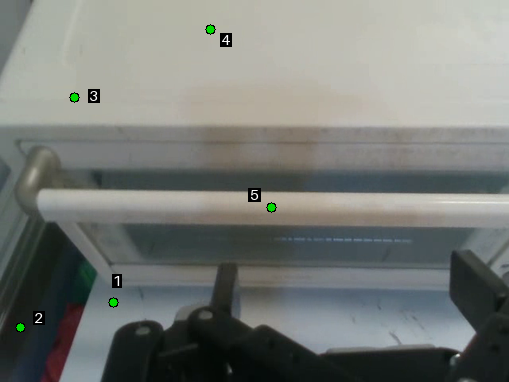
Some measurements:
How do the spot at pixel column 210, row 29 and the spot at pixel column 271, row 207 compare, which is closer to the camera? The spot at pixel column 271, row 207
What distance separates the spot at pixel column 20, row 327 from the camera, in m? 0.680 m
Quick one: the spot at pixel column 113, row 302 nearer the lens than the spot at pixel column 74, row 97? No
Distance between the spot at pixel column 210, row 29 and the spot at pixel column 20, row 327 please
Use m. 0.533 m
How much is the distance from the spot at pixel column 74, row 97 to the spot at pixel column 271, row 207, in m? 0.157 m
